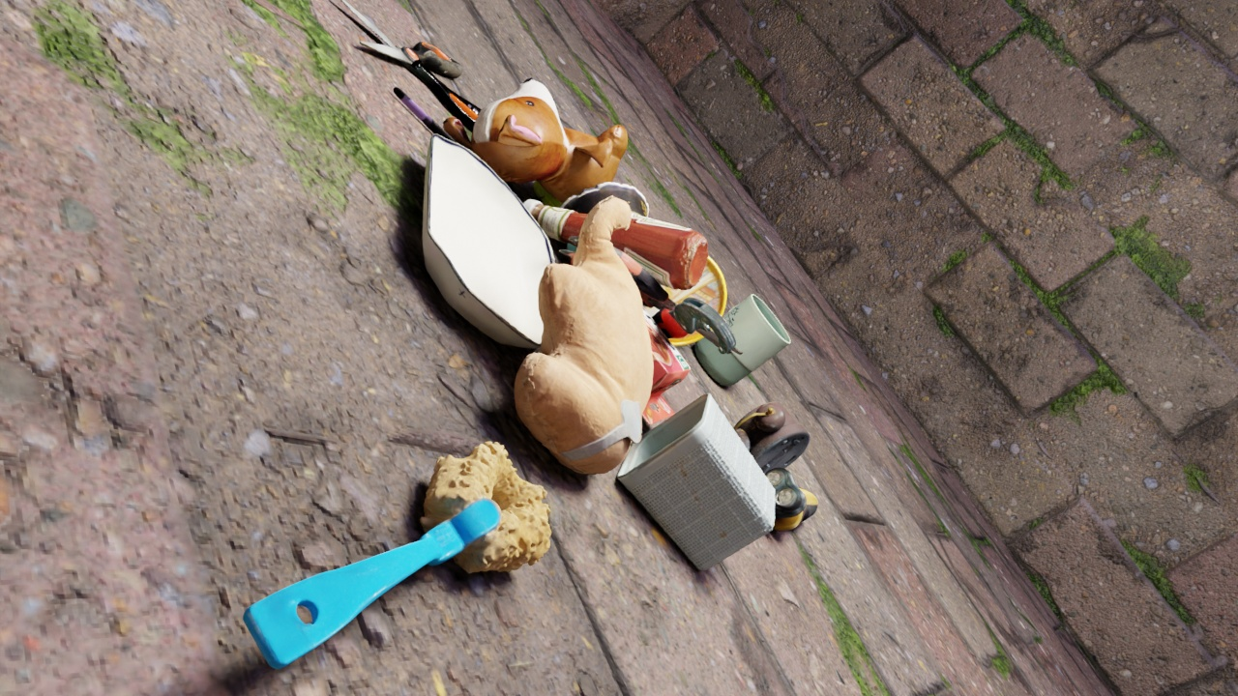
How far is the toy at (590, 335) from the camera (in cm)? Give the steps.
Edge pixels: (622, 201), (566, 467)
Physical size ≈ 21.4 cm
Size in pixels = √((622 − 566)² + (467 − 201)²) = 272 px
Focal length ≈ 890 px
Depth = focal length × physical size ÷ size in pixels = 890 × 21.4 ÷ 272 = 70.0 cm
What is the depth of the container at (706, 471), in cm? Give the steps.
Edge pixels: (657, 425), (740, 550)
Physical size ≈ 12.8 cm
Size in pixels = √((740 − 657)² + (550 − 425)²) = 150 px
Depth = focal length × physical size ÷ size in pixels = 890 × 12.8 ÷ 150 = 75.9 cm
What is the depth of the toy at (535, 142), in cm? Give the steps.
Edge pixels: (443, 123), (628, 144)
Physical size ≈ 20.4 cm
Size in pixels = √((628 − 443)² + (144 − 123)²) = 186 px
Depth = focal length × physical size ÷ size in pixels = 890 × 20.4 ÷ 186 = 97.6 cm
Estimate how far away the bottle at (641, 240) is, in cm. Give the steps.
Edge pixels: (529, 199), (703, 271)
Physical size ≈ 19.3 cm
Size in pixels = √((703 − 529)² + (271 − 199)²) = 188 px
Depth = focal length × physical size ÷ size in pixels = 890 × 19.3 ÷ 188 = 91.4 cm
